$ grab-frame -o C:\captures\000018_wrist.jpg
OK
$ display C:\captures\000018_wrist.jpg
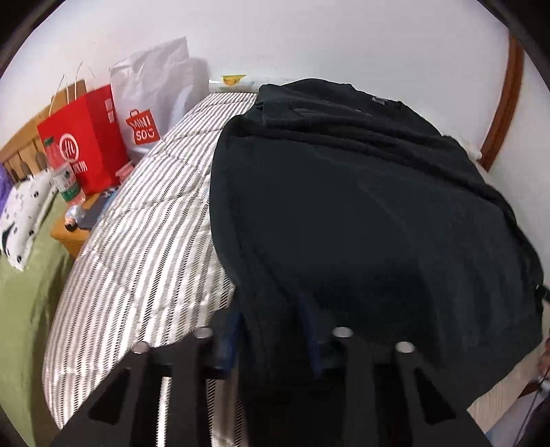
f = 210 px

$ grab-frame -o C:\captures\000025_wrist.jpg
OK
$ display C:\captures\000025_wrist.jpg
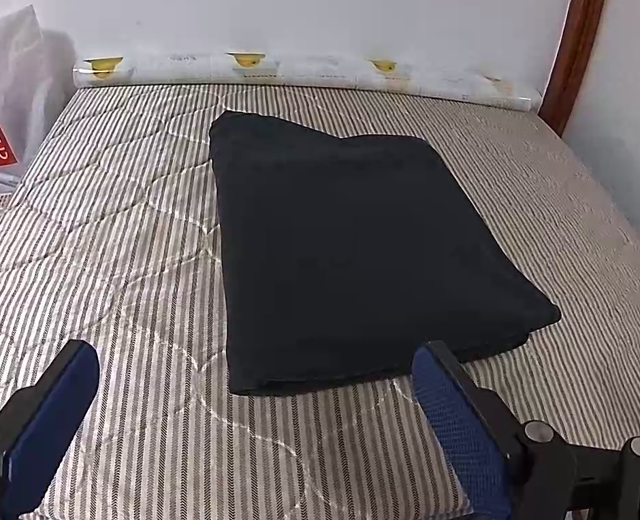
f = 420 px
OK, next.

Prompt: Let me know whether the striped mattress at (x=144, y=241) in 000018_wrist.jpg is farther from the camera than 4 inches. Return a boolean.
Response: True

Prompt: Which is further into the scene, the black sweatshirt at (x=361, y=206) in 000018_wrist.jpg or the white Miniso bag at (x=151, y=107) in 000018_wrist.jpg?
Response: The white Miniso bag.

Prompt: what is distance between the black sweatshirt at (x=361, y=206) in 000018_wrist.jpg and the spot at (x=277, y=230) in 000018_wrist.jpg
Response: 3.2 inches.

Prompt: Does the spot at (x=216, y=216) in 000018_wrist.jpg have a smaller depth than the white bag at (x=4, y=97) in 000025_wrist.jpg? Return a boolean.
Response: True

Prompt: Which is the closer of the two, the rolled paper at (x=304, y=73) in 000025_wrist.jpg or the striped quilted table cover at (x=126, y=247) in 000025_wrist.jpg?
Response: The striped quilted table cover.

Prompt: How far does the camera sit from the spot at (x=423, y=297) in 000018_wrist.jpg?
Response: 5.0 inches.

